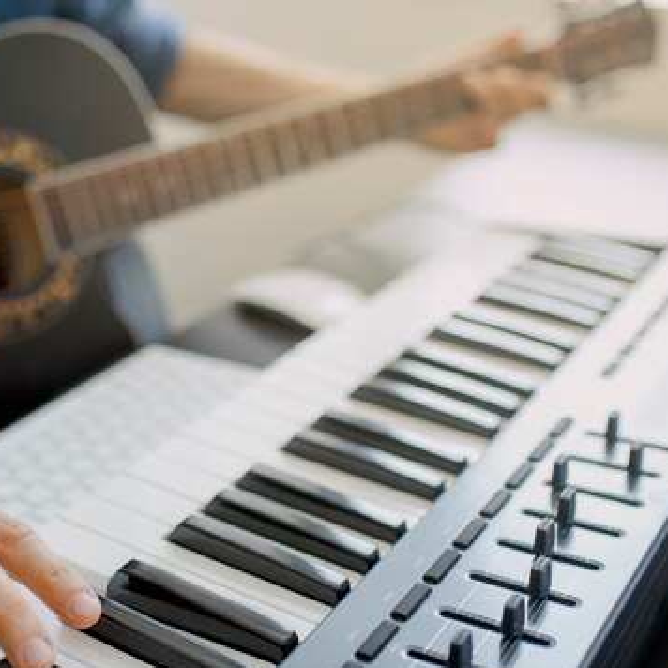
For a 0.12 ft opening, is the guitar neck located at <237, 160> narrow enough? Nope
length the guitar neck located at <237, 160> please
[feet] 1.2 ft
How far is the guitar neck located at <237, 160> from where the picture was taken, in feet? 4.2 ft
